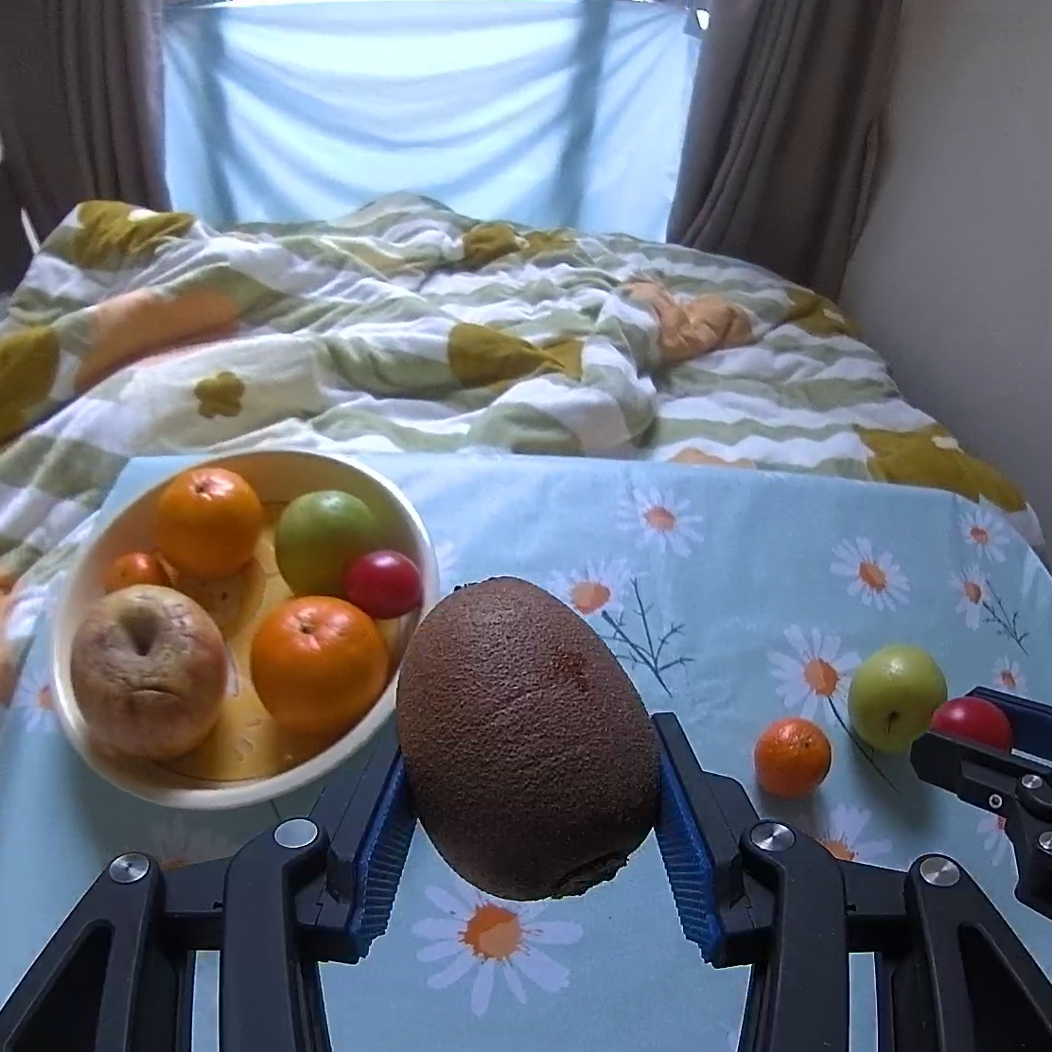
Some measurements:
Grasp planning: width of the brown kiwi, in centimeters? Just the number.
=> 4.5
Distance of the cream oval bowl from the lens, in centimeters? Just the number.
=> 29.6
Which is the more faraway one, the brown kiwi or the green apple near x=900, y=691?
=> green apple
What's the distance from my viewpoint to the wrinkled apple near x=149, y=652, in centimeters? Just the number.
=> 18.6
